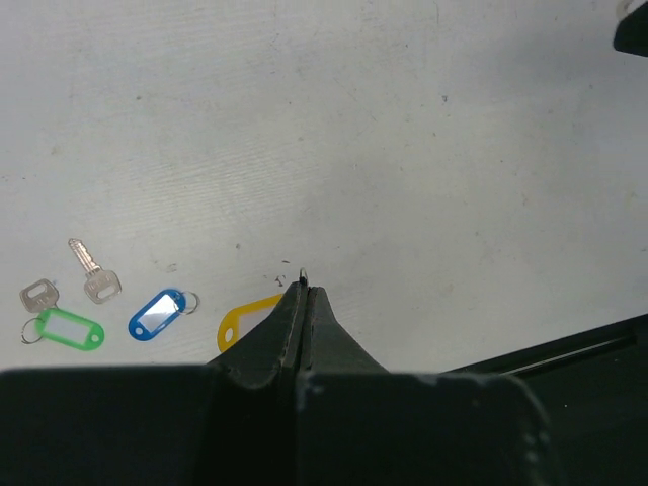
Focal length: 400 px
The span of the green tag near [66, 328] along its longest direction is 49 millimeters.
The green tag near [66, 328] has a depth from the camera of 295 millimeters.
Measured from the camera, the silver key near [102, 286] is 298 millimeters away.
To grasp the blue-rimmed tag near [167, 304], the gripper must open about 21 millimeters.
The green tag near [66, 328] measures 23 millimeters across.
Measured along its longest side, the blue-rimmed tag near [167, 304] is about 50 millimeters.
